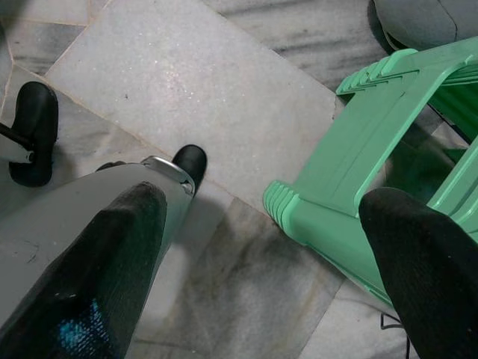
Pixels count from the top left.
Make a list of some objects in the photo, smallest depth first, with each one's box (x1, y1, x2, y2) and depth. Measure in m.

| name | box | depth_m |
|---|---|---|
| green plastic stool | [264, 37, 478, 304] | 0.417 |
| gray shoe | [374, 0, 478, 50] | 0.524 |

